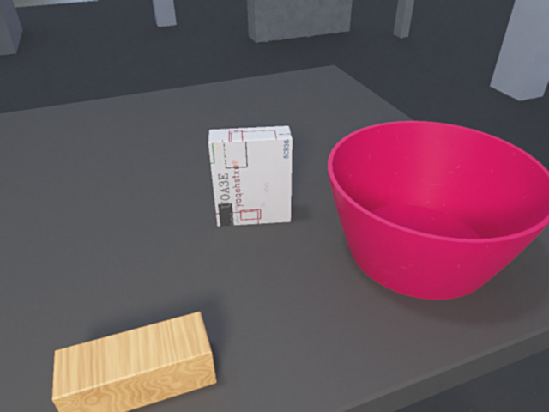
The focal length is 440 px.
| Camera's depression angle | 37° |
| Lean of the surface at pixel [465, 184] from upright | 18° |
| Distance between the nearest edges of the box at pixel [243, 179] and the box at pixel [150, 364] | 118 millimeters |
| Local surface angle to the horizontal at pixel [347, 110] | 0° |
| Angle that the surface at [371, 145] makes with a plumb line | 14° |
